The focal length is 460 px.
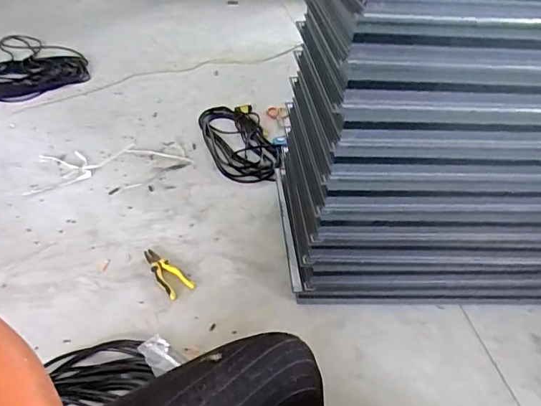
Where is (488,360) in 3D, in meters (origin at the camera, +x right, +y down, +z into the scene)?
(0.490, 0.355, 1.053)

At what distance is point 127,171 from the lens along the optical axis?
153.8 centimetres

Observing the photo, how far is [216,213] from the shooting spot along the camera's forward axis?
1415mm

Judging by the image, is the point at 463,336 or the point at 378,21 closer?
the point at 378,21

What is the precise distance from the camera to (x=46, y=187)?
4.697 feet

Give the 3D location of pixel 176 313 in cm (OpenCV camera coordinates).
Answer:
(-23.1, 27.2, 111.3)

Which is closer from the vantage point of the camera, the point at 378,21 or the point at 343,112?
the point at 378,21

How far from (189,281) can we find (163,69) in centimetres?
118.9

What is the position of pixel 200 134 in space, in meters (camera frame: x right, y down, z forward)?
(-0.277, -0.272, 1.805)

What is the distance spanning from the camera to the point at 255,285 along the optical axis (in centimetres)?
120.9

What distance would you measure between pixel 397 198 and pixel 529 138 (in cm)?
27.3

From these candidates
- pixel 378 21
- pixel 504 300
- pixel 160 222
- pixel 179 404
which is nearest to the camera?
pixel 179 404

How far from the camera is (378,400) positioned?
103.3 cm

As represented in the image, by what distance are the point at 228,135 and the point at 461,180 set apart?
3.406ft

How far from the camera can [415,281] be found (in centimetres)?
113.4

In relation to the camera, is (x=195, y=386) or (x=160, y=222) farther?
(x=160, y=222)

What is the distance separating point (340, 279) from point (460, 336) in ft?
1.025

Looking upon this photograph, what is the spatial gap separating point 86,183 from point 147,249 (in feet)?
1.217

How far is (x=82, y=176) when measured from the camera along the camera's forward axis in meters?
1.452

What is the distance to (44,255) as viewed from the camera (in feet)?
3.960

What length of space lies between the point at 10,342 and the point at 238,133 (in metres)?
1.577

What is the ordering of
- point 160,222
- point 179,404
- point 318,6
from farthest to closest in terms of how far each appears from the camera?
point 160,222
point 318,6
point 179,404

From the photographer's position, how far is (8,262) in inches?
47.46
